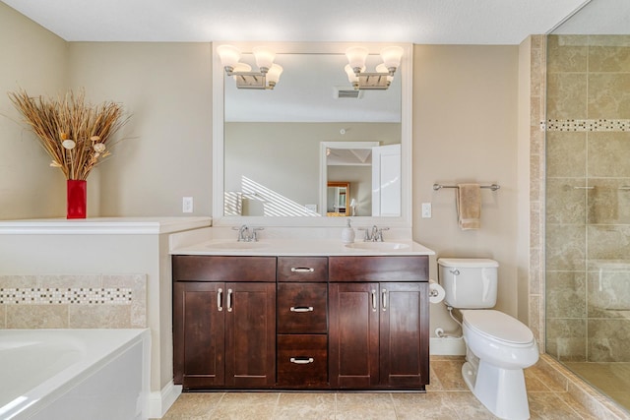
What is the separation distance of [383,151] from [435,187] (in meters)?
0.47

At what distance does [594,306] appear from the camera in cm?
194

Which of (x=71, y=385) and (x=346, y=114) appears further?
(x=346, y=114)

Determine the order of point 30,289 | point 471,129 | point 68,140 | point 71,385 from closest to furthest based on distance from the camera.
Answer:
point 71,385 < point 30,289 < point 68,140 < point 471,129

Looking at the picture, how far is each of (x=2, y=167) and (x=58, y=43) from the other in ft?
3.33

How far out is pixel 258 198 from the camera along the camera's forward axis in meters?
2.33

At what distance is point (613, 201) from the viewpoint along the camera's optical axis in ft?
6.06

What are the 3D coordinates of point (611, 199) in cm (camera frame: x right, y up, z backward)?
(178, 7, -185)

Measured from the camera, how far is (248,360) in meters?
1.79

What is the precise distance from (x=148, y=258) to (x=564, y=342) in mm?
2674

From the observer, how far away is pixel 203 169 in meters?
2.33

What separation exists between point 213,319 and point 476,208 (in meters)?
1.92

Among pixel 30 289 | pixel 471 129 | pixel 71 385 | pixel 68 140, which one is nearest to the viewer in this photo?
pixel 71 385

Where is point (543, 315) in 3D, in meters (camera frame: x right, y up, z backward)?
(1.60, -0.74, -2.16)

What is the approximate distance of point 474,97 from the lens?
91.1 inches

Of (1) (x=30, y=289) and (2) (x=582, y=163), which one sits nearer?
(1) (x=30, y=289)

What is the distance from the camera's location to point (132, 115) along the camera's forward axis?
2.31 m

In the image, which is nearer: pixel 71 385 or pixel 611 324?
pixel 71 385

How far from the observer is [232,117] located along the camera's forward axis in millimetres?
2326

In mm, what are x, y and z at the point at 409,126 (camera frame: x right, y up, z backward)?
(707, 623, -2297)

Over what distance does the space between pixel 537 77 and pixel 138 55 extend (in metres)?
2.92

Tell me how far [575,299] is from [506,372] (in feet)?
2.74

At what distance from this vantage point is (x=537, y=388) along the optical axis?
1911 mm
